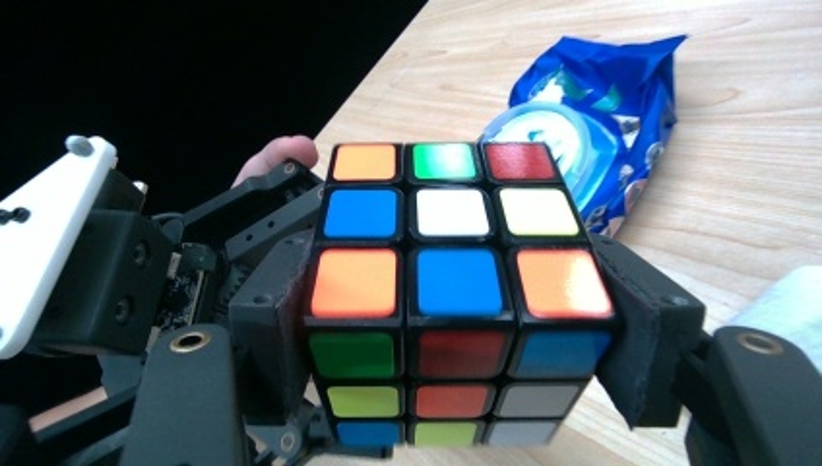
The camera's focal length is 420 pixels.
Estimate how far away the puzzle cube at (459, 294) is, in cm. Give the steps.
Physical size: about 5.7 cm
Endpoints: (307, 294), (607, 294)
Size in pixels = 607 - 307 = 300 px
Depth = focal length * physical size / size in pixels = 420 * 5.7 / 300 = 8.0 cm
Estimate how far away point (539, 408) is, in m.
0.094
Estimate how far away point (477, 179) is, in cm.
10.3
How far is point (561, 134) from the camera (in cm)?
26.2
